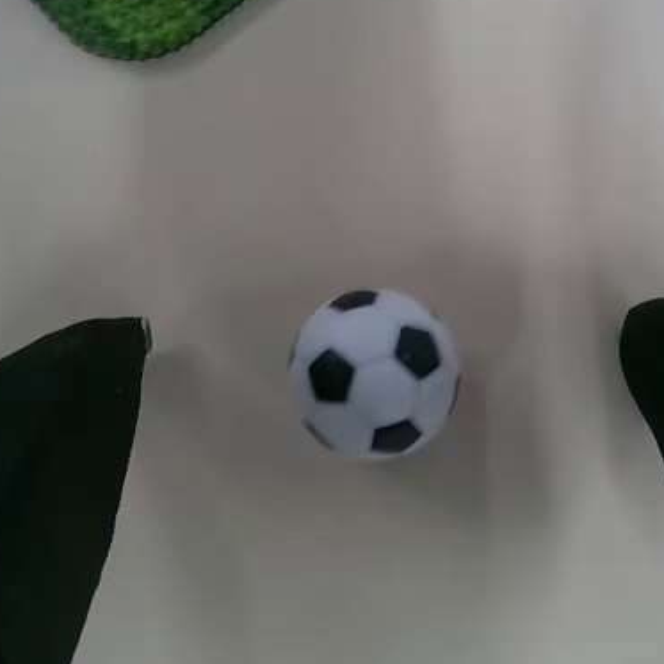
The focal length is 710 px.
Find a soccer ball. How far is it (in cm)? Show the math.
Position in the image: (374, 365)
Edges: (291, 374), (458, 374)
Span in the image = 458 - 291 = 167 px
Physical span ≈ 2.3 cm
Distance = focal length * physical span / span in the image = 710 * 2.3 / 167 = 9.8 cm
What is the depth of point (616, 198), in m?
0.112
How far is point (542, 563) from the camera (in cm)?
9.9
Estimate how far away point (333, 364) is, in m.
0.090
